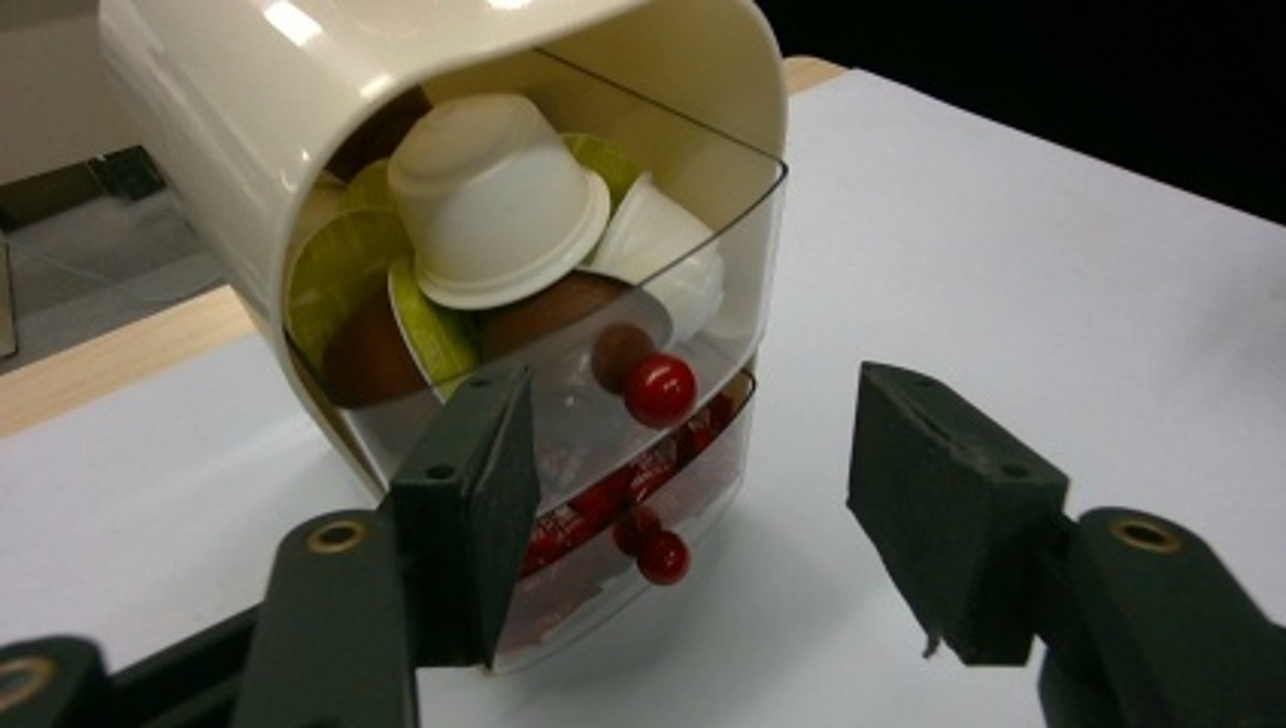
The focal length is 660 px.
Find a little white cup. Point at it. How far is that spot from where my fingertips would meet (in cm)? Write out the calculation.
Where the fingertips would meet: at (699, 408), depth ≈ 11.4 cm
Little white cup: at (501, 204), depth ≈ 14.8 cm
Ahead = object depth - fingertip depth = 14.8 - 11.4 = 3.4 cm
Right of the fingertips ≈ -4.1 cm
Down from the fingertips ≈ -4.3 cm
Distance = √(ahead² + right² + down²) = √(3.4² + (-4.1)² + (-4.3)²) = 6.8 cm
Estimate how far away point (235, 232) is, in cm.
11.6
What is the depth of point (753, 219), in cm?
16.5
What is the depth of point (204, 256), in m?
1.571
